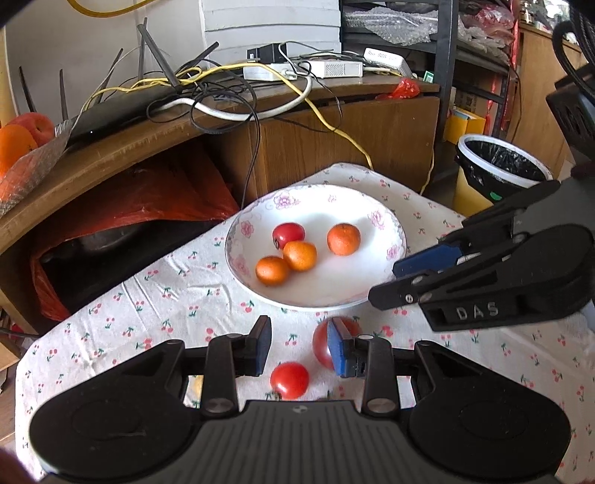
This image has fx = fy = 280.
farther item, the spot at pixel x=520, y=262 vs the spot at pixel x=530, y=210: spot at pixel x=530, y=210
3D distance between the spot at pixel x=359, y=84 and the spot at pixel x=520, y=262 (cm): 39.6
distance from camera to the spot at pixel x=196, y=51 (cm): 46.5
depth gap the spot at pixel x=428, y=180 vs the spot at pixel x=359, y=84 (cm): 20.1
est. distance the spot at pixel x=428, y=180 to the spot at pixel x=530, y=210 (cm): 50.5
